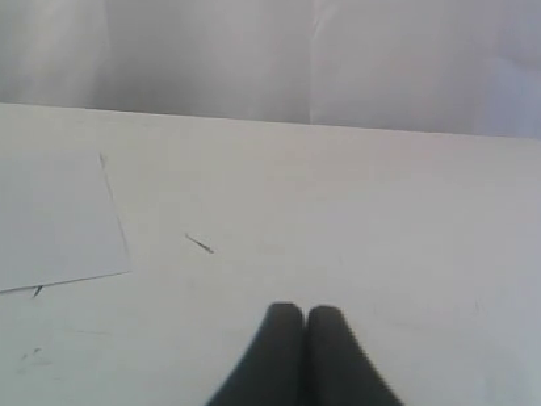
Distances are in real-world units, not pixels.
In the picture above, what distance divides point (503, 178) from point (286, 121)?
26.1 cm

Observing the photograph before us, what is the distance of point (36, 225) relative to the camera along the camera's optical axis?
1.770ft

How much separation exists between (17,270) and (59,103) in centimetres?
35.2

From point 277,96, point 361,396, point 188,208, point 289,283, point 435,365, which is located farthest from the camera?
point 277,96

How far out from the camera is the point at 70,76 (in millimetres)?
769

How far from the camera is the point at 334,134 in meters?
0.71

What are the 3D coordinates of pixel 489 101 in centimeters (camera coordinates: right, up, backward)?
(24.8, 11.5, -71.9)

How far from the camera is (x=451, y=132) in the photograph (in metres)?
0.74

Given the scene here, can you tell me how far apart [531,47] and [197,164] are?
0.38 metres

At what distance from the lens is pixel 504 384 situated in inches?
14.80

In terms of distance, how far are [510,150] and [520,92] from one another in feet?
0.27

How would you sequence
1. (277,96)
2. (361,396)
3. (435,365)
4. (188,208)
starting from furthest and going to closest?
1. (277,96)
2. (188,208)
3. (435,365)
4. (361,396)

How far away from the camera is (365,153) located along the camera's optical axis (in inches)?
26.41

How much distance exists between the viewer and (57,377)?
15.23 inches

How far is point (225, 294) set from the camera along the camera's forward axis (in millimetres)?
454

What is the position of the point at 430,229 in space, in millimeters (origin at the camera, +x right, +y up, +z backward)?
(132, -22, -531)

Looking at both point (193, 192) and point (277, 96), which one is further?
point (277, 96)

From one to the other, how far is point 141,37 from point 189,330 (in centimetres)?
42.0

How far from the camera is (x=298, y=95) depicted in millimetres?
743

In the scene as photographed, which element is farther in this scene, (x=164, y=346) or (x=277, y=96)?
(x=277, y=96)

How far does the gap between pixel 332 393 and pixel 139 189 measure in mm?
531

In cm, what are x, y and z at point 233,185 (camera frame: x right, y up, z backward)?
(-3.5, 1.6, -60.4)

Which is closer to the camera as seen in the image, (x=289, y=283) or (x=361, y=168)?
(x=289, y=283)
